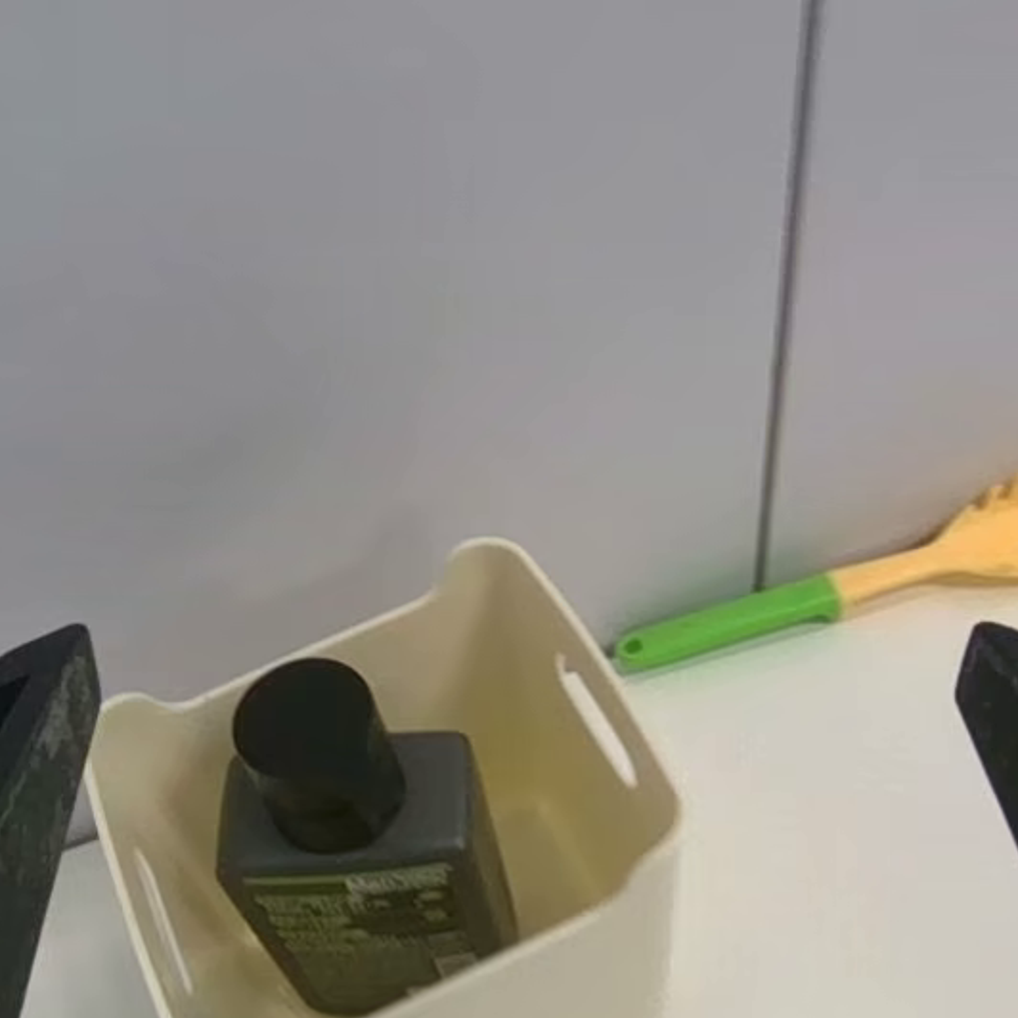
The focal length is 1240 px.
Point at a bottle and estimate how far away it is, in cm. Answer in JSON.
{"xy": [356, 837], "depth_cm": 28.5}
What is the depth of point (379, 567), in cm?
37.2
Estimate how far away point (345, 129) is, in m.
0.26
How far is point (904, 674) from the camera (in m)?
0.41
